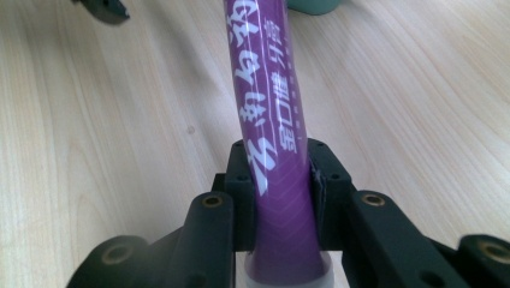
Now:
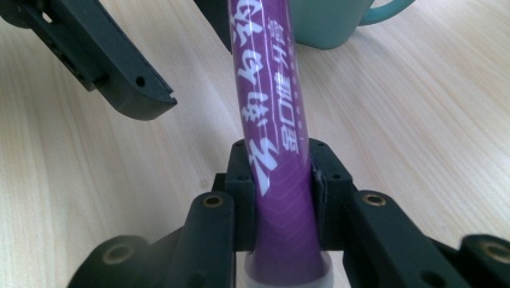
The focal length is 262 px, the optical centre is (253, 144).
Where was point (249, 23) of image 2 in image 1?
moved
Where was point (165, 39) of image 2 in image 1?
[162, 3]
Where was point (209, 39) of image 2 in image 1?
[204, 4]
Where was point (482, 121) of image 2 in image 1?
[460, 85]
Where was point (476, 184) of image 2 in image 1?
[447, 141]
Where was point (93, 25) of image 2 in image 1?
moved
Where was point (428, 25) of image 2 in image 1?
out of view
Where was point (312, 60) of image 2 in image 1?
[301, 25]
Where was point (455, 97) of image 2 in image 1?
[436, 63]
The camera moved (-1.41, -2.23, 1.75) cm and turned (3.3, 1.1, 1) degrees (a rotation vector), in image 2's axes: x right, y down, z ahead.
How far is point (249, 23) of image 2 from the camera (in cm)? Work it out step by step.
Same point in image 1: it moved, so can't triangulate
Depth by eye ≈ 7.7 cm
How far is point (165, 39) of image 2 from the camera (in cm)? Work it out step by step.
Same point in image 1: (162, 3)
Lens distortion: small
Corrected for the turn = (162, 3) rotated by (-3.3, -1.1, -1) degrees = (157, 23)
Shift in y = 23 - 39 = -16 px
Pixels from centre = 23 - 144 = -121 px
Depth = (focal length × move down - pixels from centre × move ahead) / shift = (262 × (-2.23) - (-121) × 1.75) / (-16) = (-584.26 - (-211.75)) / (-16) = -372.51 / (-16) = 23.3 cm
